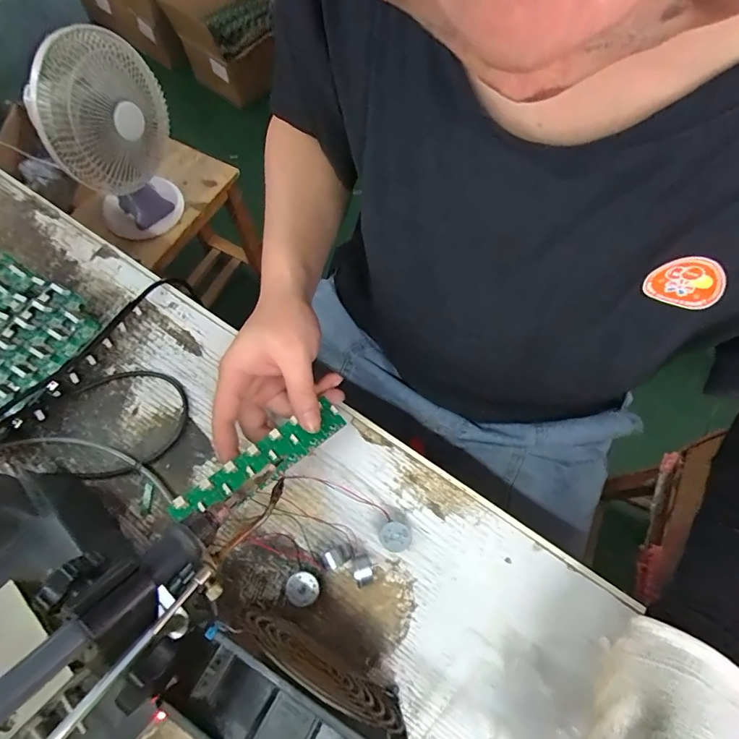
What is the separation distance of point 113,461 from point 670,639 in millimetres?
404

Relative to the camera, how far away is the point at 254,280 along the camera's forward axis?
1.201m

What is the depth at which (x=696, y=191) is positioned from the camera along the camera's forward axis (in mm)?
212

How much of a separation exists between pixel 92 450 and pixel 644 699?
1.352 feet

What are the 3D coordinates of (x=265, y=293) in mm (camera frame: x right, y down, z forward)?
(-88, -64, 371)

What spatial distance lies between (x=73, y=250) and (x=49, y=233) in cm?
3.4

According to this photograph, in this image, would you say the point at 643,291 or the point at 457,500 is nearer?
the point at 643,291

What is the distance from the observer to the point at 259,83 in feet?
4.662

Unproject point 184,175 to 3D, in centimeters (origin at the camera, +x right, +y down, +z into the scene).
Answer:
(-37.3, -39.0, 88.3)

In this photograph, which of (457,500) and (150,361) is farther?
(150,361)

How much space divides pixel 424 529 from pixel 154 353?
28.7cm

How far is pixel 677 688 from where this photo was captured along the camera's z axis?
214mm

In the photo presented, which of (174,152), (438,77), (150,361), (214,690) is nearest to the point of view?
(214,690)

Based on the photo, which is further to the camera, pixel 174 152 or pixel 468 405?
pixel 174 152

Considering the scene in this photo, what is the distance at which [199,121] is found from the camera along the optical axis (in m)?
1.415

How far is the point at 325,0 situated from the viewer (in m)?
0.275

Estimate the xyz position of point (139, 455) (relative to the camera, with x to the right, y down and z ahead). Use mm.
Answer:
(-193, 73, 369)

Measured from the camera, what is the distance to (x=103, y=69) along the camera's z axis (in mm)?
596

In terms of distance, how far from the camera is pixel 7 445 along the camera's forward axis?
369 millimetres

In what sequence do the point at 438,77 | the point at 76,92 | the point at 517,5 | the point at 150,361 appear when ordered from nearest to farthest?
the point at 517,5, the point at 438,77, the point at 150,361, the point at 76,92

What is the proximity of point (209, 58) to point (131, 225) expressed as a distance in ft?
2.609

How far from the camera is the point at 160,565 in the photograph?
0.215 metres

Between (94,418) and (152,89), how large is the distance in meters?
0.563
